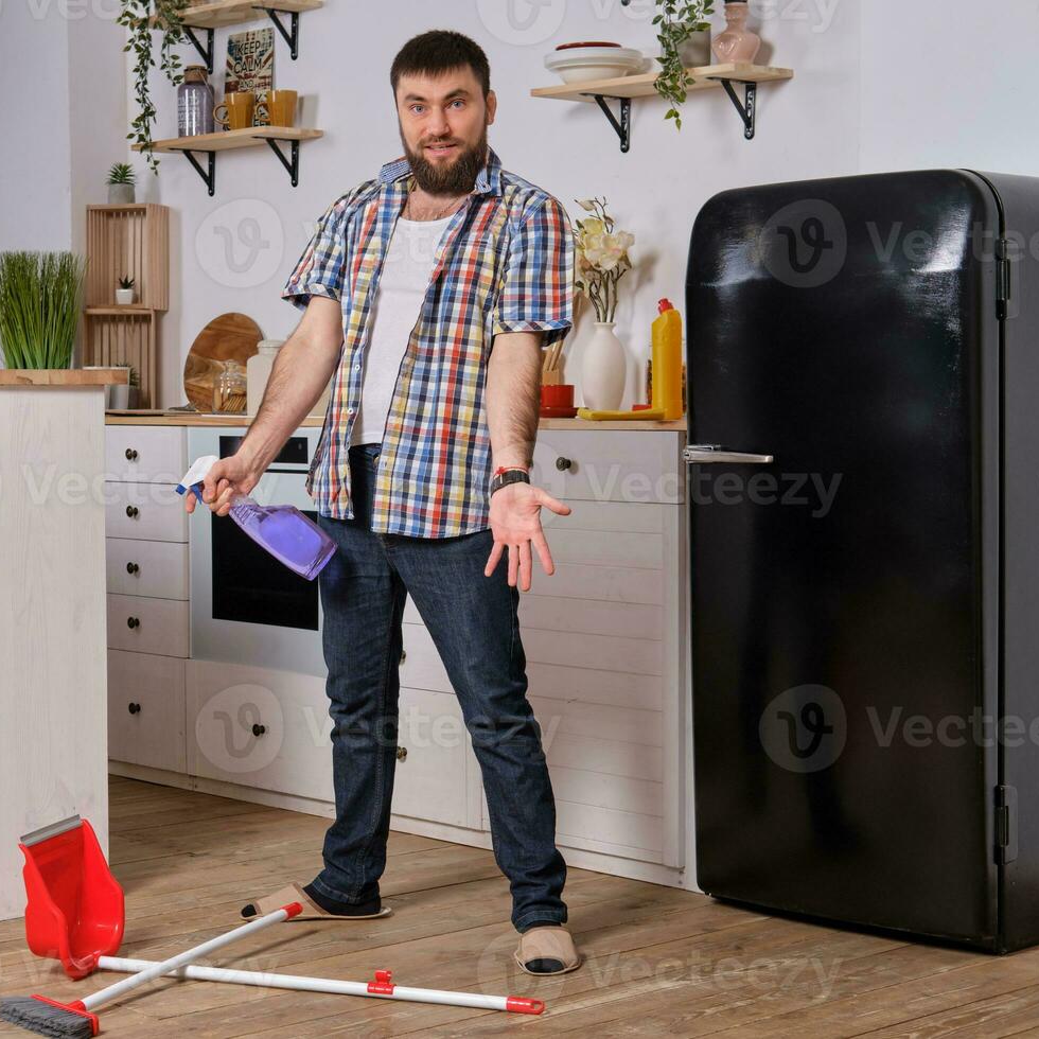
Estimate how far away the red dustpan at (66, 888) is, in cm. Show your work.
Opposite edges: (70, 818), (80, 979)
Actual span ≈ 28.6 cm
Span in pixels = √((80 − 70)² + (979 − 818)²) = 161 px
Focal length ≈ 1730 px
Depth = focal length × actual span ÷ span in pixels = 1730 × 28.6 ÷ 161 = 307.3 cm
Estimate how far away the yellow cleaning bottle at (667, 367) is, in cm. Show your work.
Opposite edges: (667, 299), (667, 420)
Actual span ≈ 26.8 cm
Span in pixels = 420 − 299 = 121 px
Depth = focal length × actual span ÷ span in pixels = 1730 × 26.8 ÷ 121 = 383.2 cm
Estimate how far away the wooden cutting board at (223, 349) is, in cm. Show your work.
Opposite edges: (250, 317), (190, 406)
Actual span ≈ 32.5 cm
Span in pixels = √((250 − 190)² + (406 − 317)²) = 107 px
Depth = focal length × actual span ÷ span in pixels = 1730 × 32.5 ÷ 107 = 525.5 cm
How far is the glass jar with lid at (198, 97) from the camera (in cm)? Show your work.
Opposite edges: (196, 65), (195, 136)
Actual span ≈ 21.3 cm
Span in pixels = √((196 − 195)² + (136 − 65)²) = 71 px
Depth = focal length × actual span ÷ span in pixels = 1730 × 21.3 ÷ 71 = 519.0 cm
